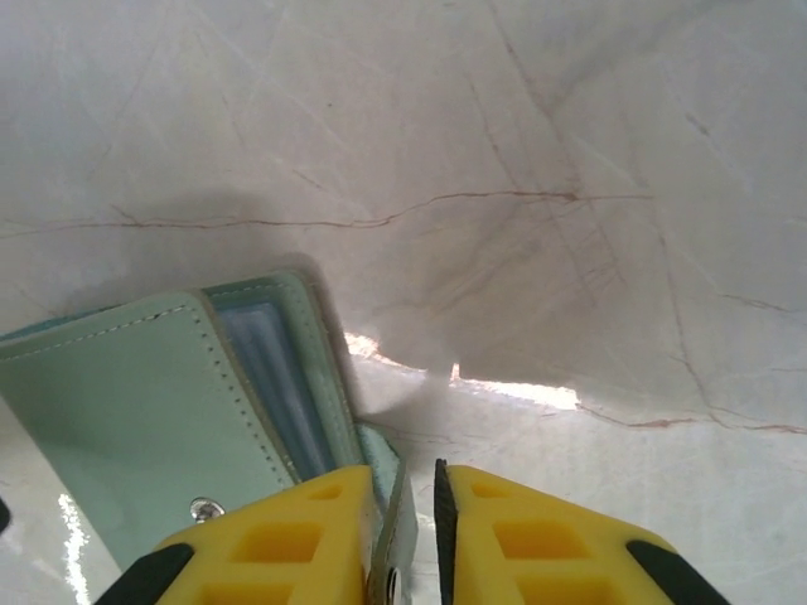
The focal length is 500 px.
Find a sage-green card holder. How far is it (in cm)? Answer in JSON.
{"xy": [160, 402], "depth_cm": 10.6}
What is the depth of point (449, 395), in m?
0.12
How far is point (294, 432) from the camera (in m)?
0.11
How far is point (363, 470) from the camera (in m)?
0.09
